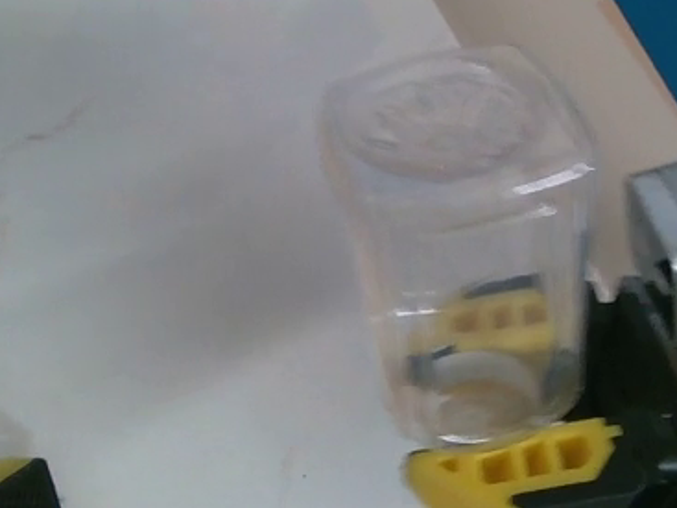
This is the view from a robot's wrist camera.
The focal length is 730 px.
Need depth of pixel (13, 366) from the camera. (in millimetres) 327 millimetres
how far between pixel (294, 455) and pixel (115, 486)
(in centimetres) 10 centimetres
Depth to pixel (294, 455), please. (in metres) 0.39 metres
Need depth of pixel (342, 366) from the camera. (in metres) 0.44 metres
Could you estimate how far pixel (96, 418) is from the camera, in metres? 0.34 metres
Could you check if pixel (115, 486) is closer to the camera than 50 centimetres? Yes
